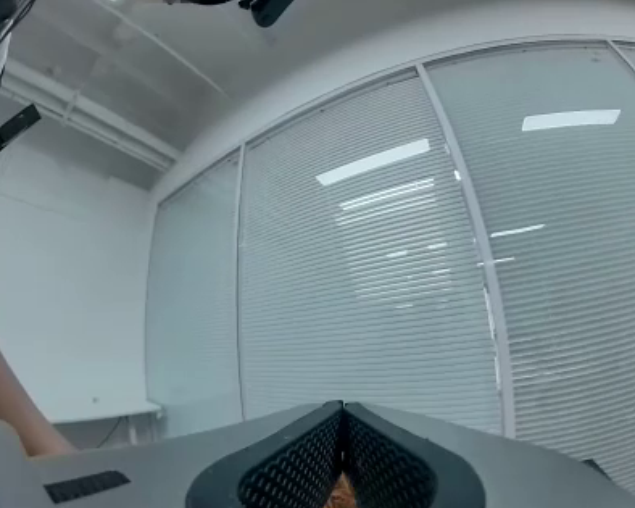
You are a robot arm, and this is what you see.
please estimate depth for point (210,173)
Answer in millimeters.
Maybe 1543 millimeters.

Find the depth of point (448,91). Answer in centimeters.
85.2 centimeters or so.

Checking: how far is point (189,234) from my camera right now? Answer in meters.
Looks like 1.482 meters.

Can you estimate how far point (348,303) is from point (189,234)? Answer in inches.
Estimated: 46.0 inches.

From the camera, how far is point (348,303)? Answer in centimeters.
Depth: 83.5 centimeters.

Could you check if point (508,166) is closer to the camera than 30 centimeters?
No

